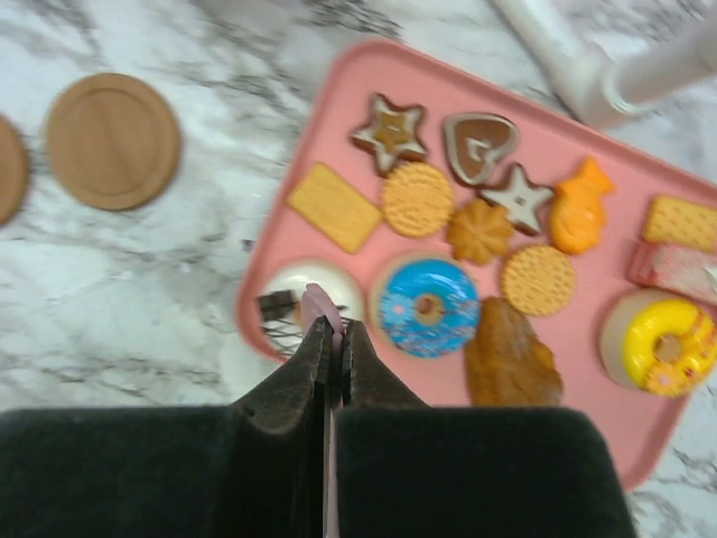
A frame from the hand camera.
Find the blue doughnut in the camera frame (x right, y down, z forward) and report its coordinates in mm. (38, 3, 270)
